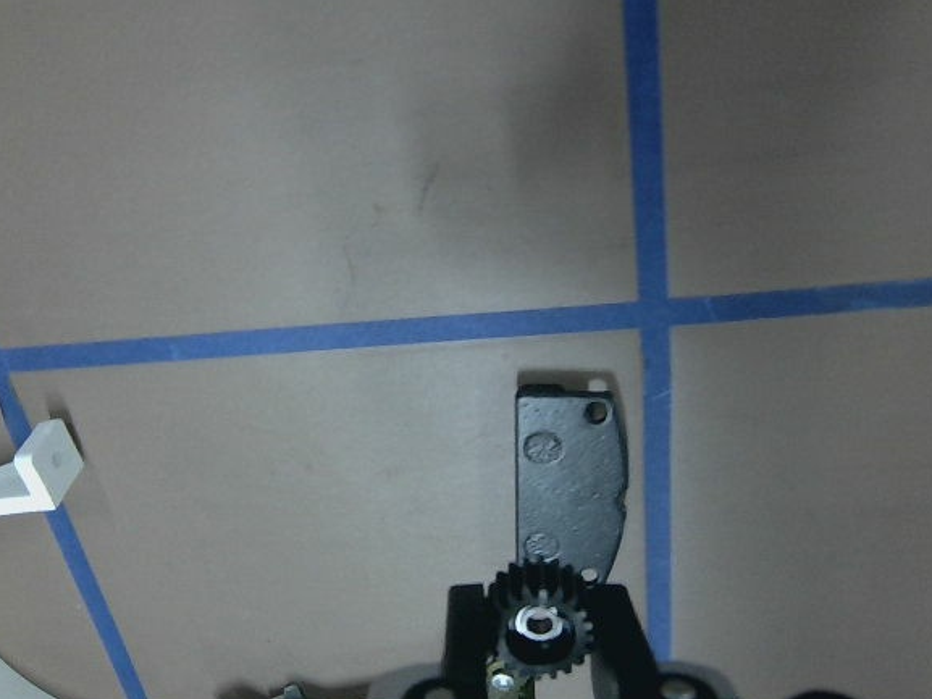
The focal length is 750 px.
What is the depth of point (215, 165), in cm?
24.1
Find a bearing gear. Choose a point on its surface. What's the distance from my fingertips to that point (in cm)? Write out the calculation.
Where the fingertips would meet: at (537, 629), depth ≈ 16.0 cm
Bearing gear: at (545, 632), depth ≈ 13.8 cm
Ahead = object depth − fingertip depth = 13.8 − 16.0 = -2.2 cm
Right of the fingertips ≈ 0.0 cm
Down from the fingertips ≈ -0.7 cm
Straight-line distance = √(ahead² + right² + down²) = √((-2.2)² + 0.0² + (-0.7)²) = 2.3 cm
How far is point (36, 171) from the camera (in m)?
0.245
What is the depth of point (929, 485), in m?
0.281
